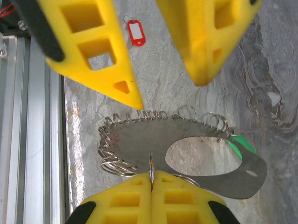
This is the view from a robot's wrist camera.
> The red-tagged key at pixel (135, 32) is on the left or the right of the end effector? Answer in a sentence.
From the hand's current position, the red-tagged key at pixel (135, 32) is to the left.
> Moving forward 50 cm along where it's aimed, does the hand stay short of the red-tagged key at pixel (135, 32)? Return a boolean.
False
